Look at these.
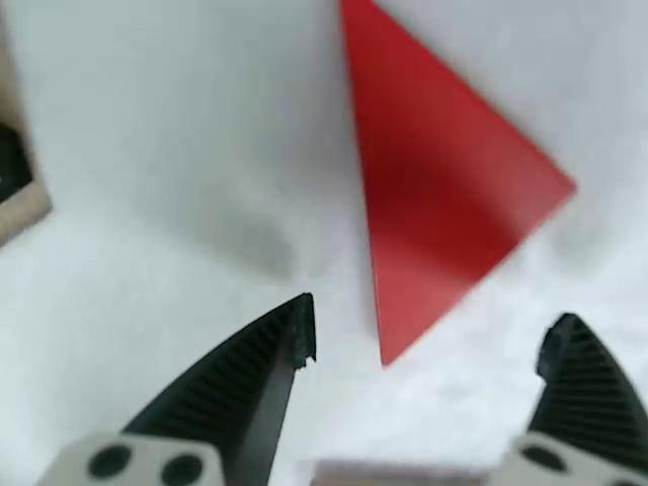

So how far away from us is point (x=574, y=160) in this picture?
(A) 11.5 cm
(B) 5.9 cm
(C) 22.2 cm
(A)
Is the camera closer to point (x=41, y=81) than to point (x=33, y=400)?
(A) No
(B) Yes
(B)
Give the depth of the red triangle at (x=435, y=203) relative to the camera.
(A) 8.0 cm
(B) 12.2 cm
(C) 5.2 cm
(B)
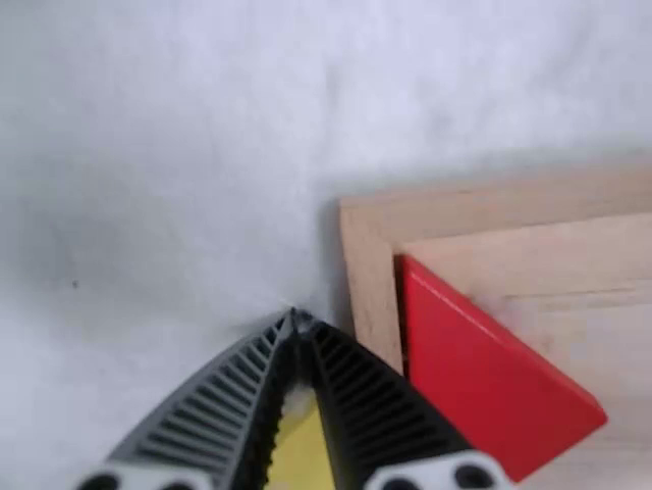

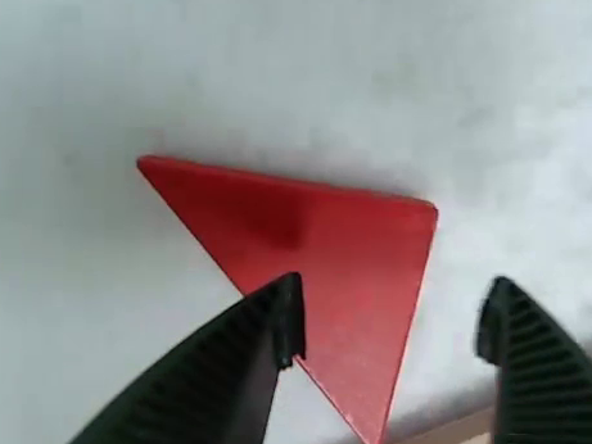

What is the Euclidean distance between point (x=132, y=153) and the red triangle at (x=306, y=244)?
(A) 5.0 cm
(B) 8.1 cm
(A)
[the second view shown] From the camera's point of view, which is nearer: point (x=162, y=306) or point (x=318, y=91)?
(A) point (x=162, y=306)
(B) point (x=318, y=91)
(B)
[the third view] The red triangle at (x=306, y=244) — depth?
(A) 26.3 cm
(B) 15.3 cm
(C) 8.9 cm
(B)
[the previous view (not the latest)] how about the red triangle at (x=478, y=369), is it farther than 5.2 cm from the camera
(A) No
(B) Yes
(B)
